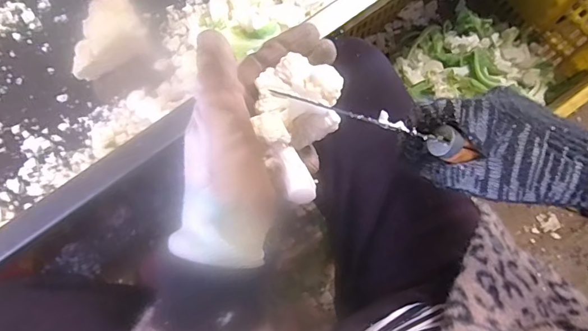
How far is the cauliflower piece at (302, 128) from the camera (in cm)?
26.4
